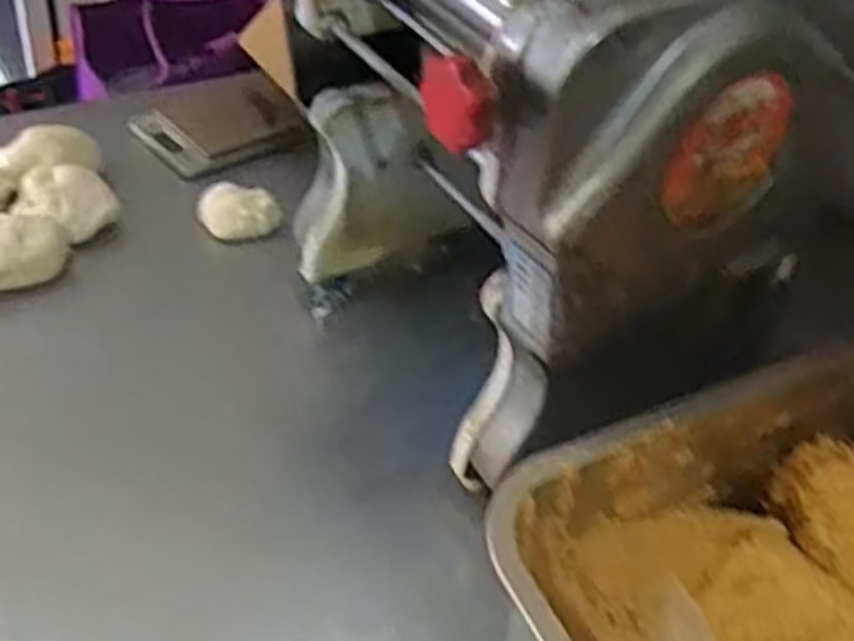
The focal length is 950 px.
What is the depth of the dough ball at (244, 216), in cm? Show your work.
Edge pixels: (196, 212), (282, 212)
Actual size: about 7.4 cm
Size in the image = 282 - 196 = 86 px
Depth = focal length * actual size / size in the image = 950 * 7.4 / 86 = 81.7 cm
